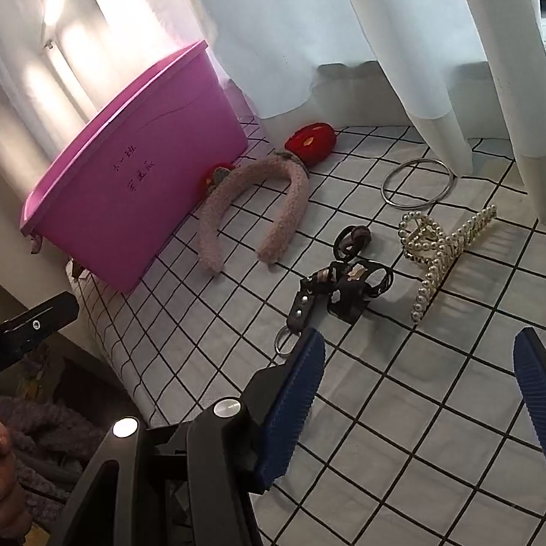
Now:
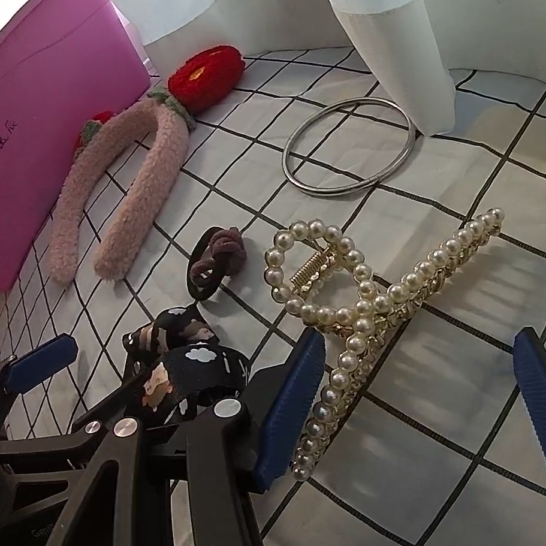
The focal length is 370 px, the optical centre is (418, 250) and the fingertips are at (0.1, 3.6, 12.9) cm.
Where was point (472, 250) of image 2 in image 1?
[484, 224]
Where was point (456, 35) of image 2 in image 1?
[470, 120]
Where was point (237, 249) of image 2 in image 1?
[368, 234]
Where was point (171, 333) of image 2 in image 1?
[338, 272]
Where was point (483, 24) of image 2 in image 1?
[484, 112]
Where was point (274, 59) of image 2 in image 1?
[353, 132]
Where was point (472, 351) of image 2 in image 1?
[487, 265]
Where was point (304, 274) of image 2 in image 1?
[413, 235]
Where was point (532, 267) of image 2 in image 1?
[513, 231]
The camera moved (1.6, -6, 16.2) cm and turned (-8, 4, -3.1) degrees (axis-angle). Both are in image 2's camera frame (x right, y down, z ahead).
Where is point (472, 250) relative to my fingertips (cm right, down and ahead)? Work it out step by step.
Match in image 1: (484, 224)
Lens distortion: small
Without the rotation = (484, 224) rotated by (8, -4, 3.1) degrees = (461, 175)
Parallax in y = 175 - 250 = -75 px
Pixels from centre = 175 - 250 = -75 px
Depth = (focal length * move down - pixels from centre * move ahead) / parallax = (370 * (-6) - (-75) * 16.2) / (-75) = (-2220 - (-1215)) / (-75) = -1005 / (-75) = 13.4 cm
Right of the camera = (x - centre x) * depth / focal length = (472 - 418) * 13.4 / 370 = 2.0 cm
Down from the camera = (y - centre y) * depth / focal length = (250 - 250) * 13.4 / 370 = 0.0 cm
From the fingertips = (right, down, depth) - fingertips = (2.0, 0.0, 13.4) - (0.1, 3.6, 12.9) = (1.9, -3.6, 0.5) cm
Between the fingers? no
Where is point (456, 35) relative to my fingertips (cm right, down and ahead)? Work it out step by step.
Match in image 1: (470, 120)
Lens distortion: too large to triangulate
Depth ≈ 18.9 cm
Right of the camera ≈ 2.2 cm
Down from the camera ≈ -12.5 cm
From the fingertips = (right, down, depth) - fingertips = (2.2, -12.5, 18.9) - (0.1, 3.6, 12.9) = (2.1, -16.1, 6.0) cm
Between the fingers? no
